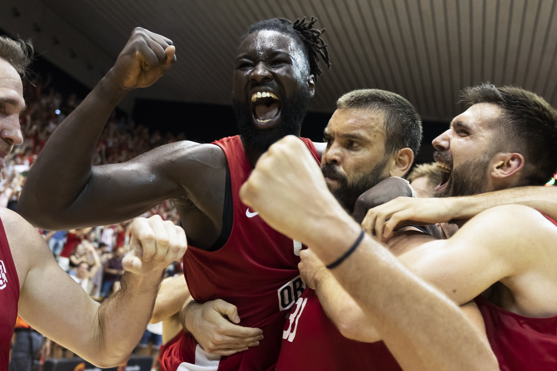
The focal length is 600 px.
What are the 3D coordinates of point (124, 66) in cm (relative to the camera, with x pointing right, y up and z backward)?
(-56, 43, -220)

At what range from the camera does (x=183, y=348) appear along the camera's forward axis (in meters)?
2.81

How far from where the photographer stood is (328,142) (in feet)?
8.66

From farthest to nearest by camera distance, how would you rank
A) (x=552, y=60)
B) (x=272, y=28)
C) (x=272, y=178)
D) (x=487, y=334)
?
(x=552, y=60), (x=272, y=28), (x=487, y=334), (x=272, y=178)

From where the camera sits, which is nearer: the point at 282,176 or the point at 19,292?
the point at 282,176

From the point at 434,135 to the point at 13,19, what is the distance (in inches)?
404

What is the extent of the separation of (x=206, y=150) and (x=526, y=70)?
36.0 feet

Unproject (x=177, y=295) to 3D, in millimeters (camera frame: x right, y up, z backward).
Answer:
(-552, -600, -3266)

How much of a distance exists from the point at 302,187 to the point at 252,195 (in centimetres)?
11

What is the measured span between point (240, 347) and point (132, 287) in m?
0.56

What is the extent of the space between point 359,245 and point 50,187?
1383 mm

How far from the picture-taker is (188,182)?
8.36 ft

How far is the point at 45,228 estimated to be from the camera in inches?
95.4

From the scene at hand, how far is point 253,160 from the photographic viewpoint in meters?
2.70

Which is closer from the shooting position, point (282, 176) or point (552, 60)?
point (282, 176)

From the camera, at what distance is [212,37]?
42.6 feet

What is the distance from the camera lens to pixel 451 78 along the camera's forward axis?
13.0 meters

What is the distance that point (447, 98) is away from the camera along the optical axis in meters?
14.2

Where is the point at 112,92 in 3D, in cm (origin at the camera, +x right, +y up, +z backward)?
(-62, 35, -224)

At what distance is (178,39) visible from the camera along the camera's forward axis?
1330cm

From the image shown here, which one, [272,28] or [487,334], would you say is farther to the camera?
[272,28]

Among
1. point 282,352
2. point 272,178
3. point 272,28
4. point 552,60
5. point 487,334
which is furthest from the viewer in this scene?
point 552,60

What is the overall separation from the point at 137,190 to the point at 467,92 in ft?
4.65
